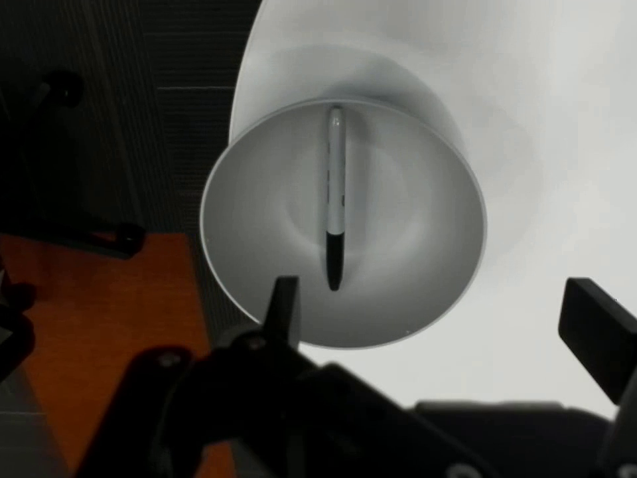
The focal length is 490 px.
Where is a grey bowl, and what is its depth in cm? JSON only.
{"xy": [426, 279], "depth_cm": 34.3}
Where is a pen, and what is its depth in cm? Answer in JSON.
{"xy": [336, 179], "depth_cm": 31.7}
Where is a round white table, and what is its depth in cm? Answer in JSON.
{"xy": [572, 153], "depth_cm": 32.6}
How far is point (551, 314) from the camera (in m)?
0.39
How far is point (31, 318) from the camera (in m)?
1.41
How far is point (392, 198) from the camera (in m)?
0.35
